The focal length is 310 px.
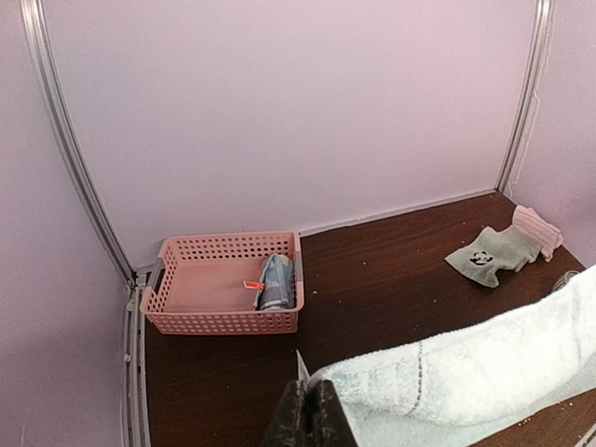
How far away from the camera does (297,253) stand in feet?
1.968

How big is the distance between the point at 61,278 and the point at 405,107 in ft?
2.574

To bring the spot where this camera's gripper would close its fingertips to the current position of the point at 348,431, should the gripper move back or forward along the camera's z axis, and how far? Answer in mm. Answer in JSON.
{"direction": "back", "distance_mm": 29}

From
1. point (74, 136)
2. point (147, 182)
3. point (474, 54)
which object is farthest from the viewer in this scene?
point (474, 54)

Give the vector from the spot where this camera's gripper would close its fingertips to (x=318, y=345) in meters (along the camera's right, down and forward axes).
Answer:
(0.021, 0.149, 0.442)

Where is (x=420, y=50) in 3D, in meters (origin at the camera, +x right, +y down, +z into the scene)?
(0.259, -0.412, 0.595)

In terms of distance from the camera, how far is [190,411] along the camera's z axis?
0.434m

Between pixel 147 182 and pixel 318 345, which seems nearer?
pixel 318 345

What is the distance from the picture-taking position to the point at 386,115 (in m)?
0.674

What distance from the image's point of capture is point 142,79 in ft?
1.531

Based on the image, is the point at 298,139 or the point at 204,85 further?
the point at 298,139

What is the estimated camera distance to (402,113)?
0.684 m

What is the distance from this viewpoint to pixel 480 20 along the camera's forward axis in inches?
22.63

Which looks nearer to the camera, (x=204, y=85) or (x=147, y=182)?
(x=204, y=85)

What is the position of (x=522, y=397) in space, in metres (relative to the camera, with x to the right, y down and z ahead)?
(0.143, 0.108, 0.153)

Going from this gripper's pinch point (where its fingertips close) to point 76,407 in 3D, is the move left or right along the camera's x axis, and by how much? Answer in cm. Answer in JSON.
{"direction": "left", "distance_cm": 33.4}

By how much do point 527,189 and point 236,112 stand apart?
0.936 meters

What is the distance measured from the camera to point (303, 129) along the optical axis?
0.636 m

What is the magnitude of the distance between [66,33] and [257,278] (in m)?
0.619

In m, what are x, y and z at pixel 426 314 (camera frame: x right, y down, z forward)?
(0.238, 0.161, 0.577)

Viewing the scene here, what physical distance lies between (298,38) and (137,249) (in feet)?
1.917

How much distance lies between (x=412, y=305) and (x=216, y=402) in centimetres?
41.1

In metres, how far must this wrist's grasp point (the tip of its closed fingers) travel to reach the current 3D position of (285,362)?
0.452

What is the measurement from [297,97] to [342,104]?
4.01 inches

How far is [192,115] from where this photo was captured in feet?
1.781

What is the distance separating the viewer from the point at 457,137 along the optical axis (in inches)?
30.65

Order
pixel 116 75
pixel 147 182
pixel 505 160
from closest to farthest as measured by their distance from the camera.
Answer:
1. pixel 116 75
2. pixel 147 182
3. pixel 505 160
